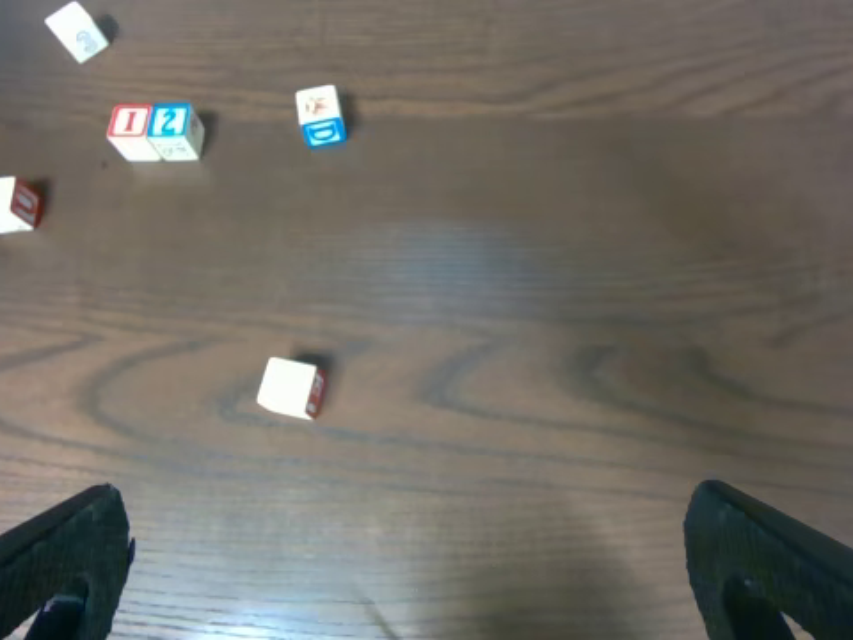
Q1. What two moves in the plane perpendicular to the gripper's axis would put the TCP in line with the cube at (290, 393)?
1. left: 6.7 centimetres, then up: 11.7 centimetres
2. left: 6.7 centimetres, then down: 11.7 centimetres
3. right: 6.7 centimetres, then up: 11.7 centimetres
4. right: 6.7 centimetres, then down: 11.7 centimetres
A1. 2

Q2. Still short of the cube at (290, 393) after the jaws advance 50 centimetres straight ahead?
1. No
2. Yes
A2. 1

